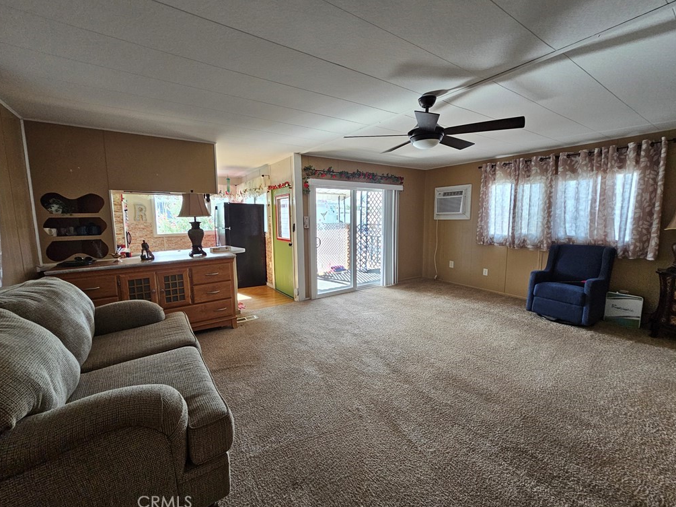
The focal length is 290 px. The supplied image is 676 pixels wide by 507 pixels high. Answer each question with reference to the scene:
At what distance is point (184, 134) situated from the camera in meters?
3.07

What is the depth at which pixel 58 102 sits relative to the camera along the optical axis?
2182 millimetres

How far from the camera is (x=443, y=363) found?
2.45 metres

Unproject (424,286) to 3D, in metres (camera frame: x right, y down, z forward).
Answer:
(1.53, 0.59, 5.13)

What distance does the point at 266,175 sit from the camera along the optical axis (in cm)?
504

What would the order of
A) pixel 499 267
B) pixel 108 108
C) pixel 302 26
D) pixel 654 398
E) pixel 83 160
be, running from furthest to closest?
pixel 499 267
pixel 83 160
pixel 108 108
pixel 654 398
pixel 302 26

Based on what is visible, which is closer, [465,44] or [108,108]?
[465,44]

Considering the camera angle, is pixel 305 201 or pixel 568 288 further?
pixel 305 201

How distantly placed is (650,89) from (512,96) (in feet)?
3.01

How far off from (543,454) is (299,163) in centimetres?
390

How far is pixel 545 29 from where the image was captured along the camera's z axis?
1.41 meters

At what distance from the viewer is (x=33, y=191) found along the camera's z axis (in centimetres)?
260

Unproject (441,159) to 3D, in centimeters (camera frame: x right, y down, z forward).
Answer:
(167, -152, 465)

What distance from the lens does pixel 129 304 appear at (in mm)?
2086

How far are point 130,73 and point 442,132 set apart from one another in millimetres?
2159

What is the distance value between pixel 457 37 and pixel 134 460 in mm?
2258

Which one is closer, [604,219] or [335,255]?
[604,219]

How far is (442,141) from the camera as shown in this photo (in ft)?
7.90

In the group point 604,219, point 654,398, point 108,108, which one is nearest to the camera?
point 654,398

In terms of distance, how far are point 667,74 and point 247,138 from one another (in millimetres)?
3469

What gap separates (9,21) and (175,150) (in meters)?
1.98

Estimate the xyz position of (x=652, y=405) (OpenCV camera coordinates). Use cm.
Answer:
(206, 99, 189)

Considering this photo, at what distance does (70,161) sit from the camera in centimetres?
272
